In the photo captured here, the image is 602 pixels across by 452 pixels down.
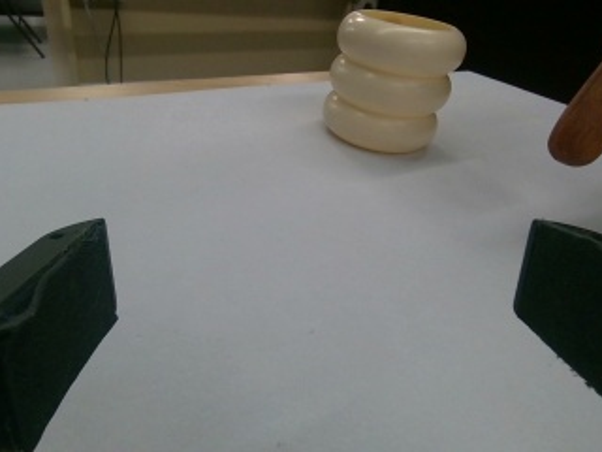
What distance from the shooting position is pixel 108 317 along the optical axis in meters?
0.082

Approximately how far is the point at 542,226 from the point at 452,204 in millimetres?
225

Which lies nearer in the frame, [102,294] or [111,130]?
[102,294]

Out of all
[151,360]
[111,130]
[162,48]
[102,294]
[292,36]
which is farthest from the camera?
[292,36]

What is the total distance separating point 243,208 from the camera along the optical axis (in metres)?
0.259

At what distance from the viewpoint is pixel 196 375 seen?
0.158 metres

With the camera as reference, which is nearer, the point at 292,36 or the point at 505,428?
the point at 505,428

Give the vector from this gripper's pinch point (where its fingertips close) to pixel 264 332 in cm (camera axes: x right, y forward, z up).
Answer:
(-1.8, 6.9, -4.5)

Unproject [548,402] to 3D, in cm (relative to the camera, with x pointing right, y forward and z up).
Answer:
(10.3, 17.8, -7.4)

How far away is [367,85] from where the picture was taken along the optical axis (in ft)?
1.094

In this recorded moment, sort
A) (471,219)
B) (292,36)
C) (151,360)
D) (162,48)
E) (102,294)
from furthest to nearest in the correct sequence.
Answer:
(292,36) > (162,48) > (471,219) > (151,360) > (102,294)

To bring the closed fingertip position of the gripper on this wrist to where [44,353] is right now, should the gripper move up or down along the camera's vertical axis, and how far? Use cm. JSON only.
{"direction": "down", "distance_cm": 1.8}

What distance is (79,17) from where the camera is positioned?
1.306 metres

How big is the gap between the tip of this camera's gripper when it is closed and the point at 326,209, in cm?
16.2

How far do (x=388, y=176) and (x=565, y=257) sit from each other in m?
0.247

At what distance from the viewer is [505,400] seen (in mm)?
174

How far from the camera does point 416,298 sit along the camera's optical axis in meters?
0.216

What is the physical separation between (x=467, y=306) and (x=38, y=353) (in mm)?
204

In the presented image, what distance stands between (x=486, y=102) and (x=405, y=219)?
1.129 feet

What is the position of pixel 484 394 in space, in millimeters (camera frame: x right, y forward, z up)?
(76, 175, -70)

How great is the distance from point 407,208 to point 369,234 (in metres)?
0.049

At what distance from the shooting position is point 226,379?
15.9 cm

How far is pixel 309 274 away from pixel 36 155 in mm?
208

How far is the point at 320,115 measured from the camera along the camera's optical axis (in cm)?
41.7

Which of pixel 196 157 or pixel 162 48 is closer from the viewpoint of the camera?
pixel 196 157

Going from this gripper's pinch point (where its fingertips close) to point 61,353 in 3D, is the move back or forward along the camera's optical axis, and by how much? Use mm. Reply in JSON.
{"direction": "back", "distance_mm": 46}

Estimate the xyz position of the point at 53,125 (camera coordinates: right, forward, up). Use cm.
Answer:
(-19.7, 31.0, 8.0)
